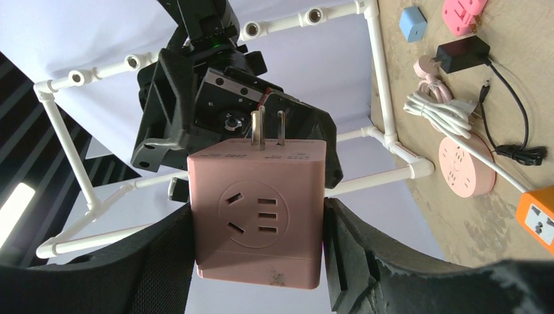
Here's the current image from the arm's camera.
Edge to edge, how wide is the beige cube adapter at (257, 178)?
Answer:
5.5 cm
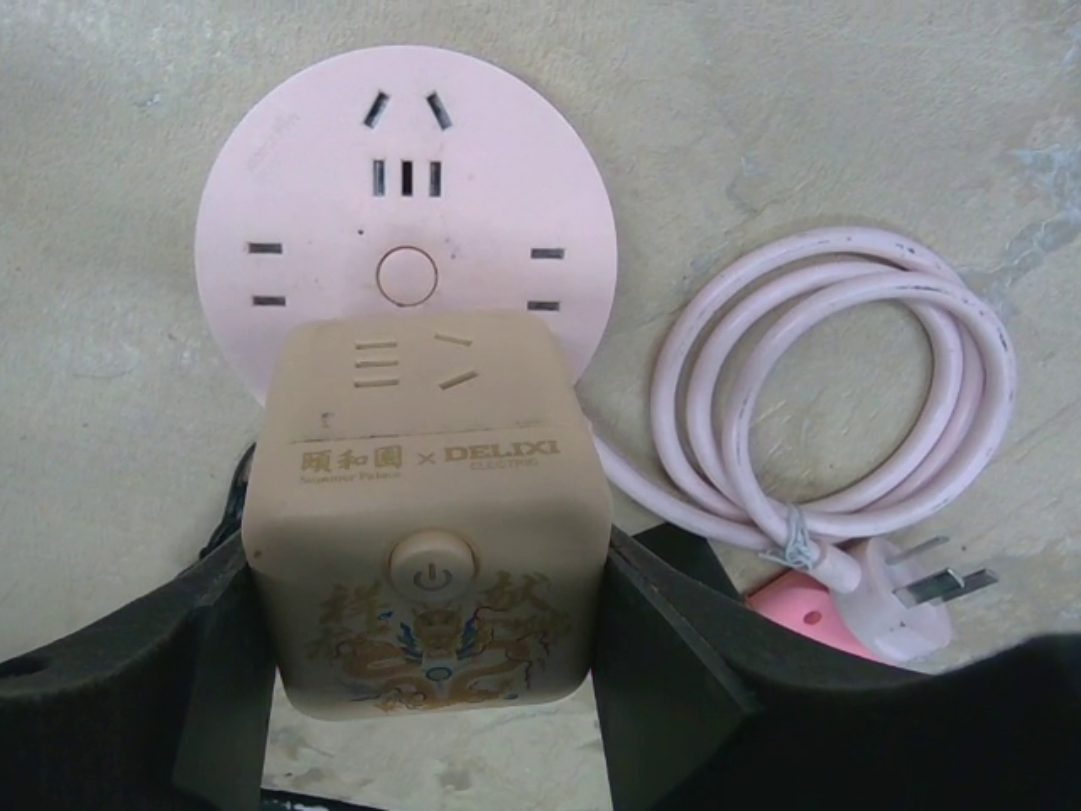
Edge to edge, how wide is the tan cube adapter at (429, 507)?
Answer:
5.5 cm
